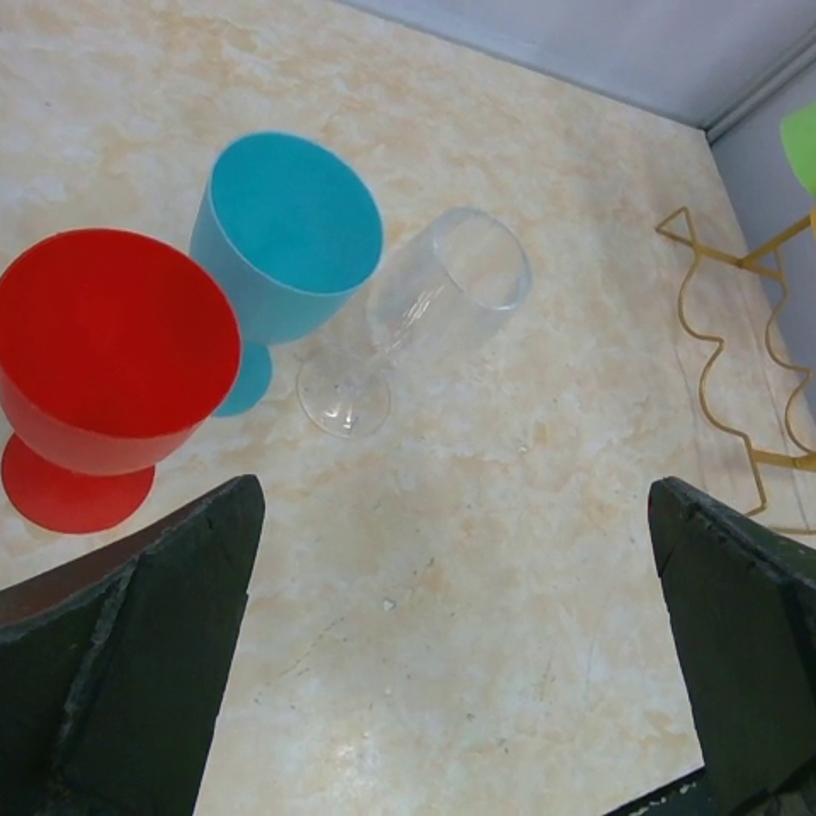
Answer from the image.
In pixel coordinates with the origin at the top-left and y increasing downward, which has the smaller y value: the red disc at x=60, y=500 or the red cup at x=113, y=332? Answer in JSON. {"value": "the red cup"}
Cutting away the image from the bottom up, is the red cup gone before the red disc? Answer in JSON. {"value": "no"}
